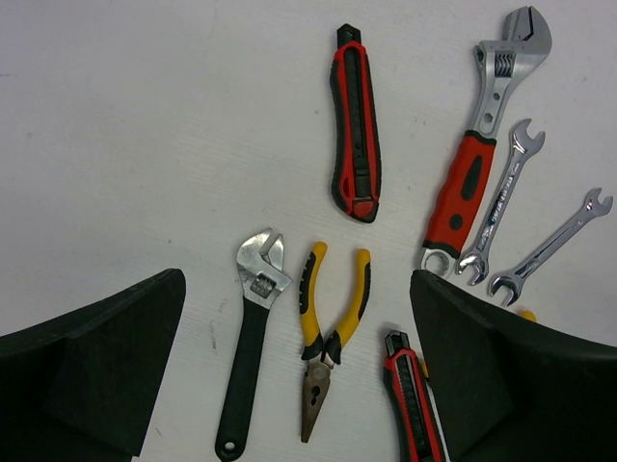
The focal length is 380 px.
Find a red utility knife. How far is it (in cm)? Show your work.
Position in the image: (357, 182)
Opposite edges: (353, 27), (356, 219)
Size in pixels = sqrt((356 - 353)^2 + (219 - 27)^2) = 192 px
Real size ≈ 15.6 cm
Depth = focal length * real size / size in pixels = 380 * 15.6 / 192 = 30.9 cm
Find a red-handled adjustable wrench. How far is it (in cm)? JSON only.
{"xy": [508, 60], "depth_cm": 32.0}
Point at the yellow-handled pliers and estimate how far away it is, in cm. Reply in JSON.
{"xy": [322, 355], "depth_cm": 30.4}
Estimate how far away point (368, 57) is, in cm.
31.8
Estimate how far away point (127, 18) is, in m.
0.29
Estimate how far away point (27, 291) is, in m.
0.28
